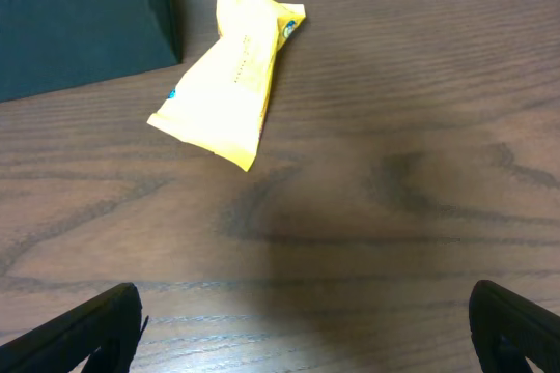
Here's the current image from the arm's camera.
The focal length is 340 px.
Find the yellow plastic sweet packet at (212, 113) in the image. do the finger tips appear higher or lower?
The finger tips are lower in the image.

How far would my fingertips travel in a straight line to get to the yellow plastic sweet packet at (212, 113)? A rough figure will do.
14 centimeters, roughly.

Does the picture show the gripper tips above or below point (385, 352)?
In the picture, the gripper tips are above point (385, 352).

